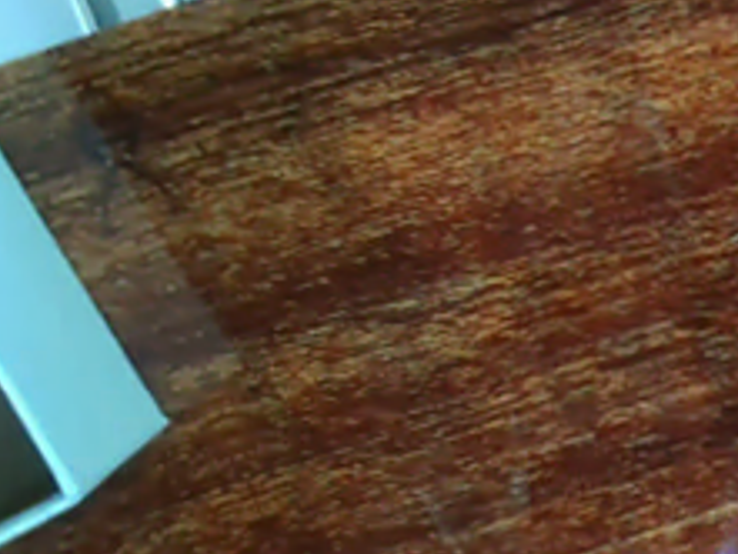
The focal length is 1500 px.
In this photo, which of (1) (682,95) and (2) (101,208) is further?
(2) (101,208)

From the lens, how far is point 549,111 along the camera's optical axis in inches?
15.70

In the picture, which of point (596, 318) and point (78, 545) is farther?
point (78, 545)

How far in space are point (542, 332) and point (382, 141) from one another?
66 millimetres

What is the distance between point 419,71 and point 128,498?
142 millimetres

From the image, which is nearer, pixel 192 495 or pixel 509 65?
pixel 509 65

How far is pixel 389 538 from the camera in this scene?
422mm

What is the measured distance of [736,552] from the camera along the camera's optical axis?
0.408m

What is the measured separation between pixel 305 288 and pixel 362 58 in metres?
0.063

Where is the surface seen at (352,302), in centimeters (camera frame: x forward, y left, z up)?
(41.4, 0.4, -0.7)

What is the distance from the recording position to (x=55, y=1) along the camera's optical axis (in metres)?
0.415

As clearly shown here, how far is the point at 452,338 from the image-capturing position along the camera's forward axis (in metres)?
0.411

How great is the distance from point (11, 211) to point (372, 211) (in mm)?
89

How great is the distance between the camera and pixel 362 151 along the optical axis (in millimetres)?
408

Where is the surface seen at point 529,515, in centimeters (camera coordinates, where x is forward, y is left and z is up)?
(41.5, -4.4, -6.6)

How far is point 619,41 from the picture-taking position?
15.49 inches

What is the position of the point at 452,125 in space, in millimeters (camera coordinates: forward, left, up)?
(403, -22, 40)

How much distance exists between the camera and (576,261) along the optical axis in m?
0.404

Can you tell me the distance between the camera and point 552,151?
0.400 meters

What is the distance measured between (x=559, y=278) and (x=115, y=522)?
13.9 cm
